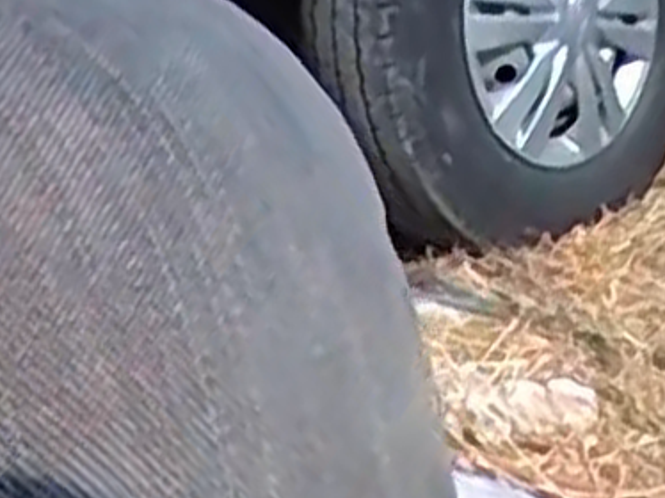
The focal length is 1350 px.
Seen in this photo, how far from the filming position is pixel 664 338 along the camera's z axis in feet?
4.050

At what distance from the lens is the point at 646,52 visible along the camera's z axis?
1.582 metres

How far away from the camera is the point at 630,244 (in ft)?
4.899

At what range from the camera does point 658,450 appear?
1003 mm

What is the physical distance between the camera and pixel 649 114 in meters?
1.596

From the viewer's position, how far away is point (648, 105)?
158.4 centimetres

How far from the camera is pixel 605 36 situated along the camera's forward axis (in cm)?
153.1

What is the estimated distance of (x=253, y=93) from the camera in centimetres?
16.2

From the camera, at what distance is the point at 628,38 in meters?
1.564
